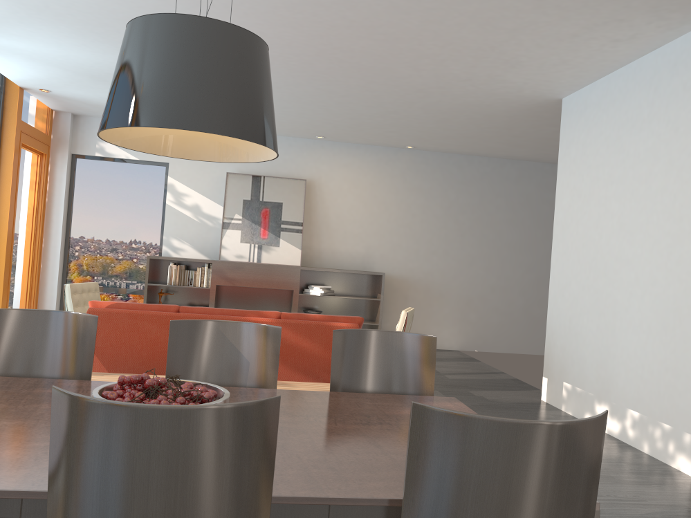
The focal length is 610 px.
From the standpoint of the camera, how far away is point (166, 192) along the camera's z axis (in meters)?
9.28

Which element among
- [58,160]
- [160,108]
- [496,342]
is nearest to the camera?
[160,108]

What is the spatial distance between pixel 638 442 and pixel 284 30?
4.32 meters

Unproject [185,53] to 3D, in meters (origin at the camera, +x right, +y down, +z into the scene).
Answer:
(-0.46, -0.59, 1.75)

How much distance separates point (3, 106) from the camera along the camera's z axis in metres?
7.55

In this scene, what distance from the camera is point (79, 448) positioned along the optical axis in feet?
3.97

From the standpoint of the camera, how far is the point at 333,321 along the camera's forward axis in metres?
4.77

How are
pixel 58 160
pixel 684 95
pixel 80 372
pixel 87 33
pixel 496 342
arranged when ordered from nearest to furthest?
pixel 80 372, pixel 684 95, pixel 87 33, pixel 58 160, pixel 496 342

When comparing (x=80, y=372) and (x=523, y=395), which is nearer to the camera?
(x=80, y=372)

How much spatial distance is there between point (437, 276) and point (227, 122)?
27.2 feet

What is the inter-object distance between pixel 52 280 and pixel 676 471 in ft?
26.6

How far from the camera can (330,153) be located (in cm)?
957

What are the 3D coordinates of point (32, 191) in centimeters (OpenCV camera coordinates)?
(-437, -94, 858)

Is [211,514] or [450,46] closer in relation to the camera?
[211,514]

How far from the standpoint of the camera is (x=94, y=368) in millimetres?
4542

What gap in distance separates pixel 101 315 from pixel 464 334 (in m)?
6.60

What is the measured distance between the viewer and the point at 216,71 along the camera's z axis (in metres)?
1.76

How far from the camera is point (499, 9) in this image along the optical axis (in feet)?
14.3

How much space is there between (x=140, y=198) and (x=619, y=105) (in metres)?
6.75

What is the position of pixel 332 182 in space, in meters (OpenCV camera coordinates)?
(-0.21, -1.19, 9.57)

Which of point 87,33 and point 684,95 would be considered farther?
point 87,33

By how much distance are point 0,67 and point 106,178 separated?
2570 millimetres

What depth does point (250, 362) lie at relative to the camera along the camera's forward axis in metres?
2.72
